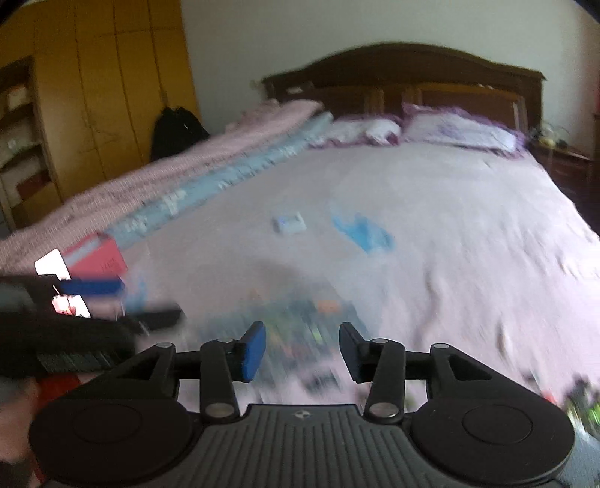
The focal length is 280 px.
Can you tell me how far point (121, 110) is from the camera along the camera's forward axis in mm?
1761

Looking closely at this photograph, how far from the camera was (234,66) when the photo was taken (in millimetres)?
2025

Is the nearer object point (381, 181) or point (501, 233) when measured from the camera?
point (501, 233)

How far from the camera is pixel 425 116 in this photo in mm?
1410

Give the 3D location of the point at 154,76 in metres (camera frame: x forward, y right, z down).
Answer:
(1.909, -1.399, -1.746)

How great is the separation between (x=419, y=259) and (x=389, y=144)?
106.9 cm

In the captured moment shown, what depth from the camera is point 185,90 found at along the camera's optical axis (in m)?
2.250

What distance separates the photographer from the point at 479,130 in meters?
1.220

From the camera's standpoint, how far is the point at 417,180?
0.813 metres

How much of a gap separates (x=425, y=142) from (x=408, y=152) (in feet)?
0.969

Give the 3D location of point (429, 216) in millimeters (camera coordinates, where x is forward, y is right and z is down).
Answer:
(599, 295, -107)

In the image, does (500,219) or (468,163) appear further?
(468,163)

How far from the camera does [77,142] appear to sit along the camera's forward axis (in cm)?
151.7

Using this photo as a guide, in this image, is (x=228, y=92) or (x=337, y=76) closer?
(x=337, y=76)

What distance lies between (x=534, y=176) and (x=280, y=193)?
3.283 ft

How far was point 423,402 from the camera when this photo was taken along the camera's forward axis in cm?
23.5

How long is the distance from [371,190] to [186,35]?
284.4 cm

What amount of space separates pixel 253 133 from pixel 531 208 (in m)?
1.266

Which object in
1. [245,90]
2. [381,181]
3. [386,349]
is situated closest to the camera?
[386,349]

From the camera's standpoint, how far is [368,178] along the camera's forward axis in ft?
2.895

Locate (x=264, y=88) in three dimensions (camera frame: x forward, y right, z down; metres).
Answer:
(2.033, -0.334, -1.485)

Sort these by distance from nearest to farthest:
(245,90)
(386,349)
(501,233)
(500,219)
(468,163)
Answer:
(386,349) → (501,233) → (500,219) → (468,163) → (245,90)

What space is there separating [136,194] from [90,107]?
1730 mm
